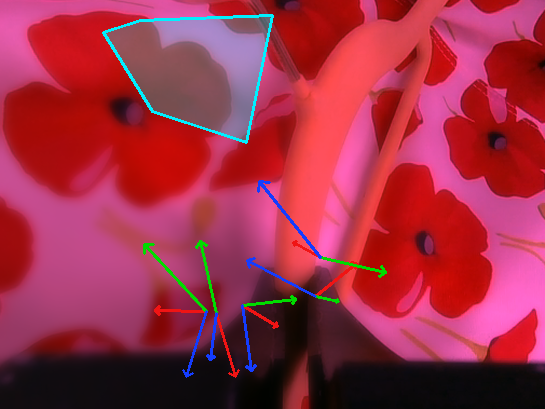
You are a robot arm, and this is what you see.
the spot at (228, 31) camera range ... 15.5 cm
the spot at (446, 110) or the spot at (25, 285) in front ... the spot at (25, 285)
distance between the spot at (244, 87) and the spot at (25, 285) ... 10.2 cm
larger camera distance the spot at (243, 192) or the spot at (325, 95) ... the spot at (243, 192)
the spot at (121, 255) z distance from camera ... 15.7 cm
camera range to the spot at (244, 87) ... 15.4 cm
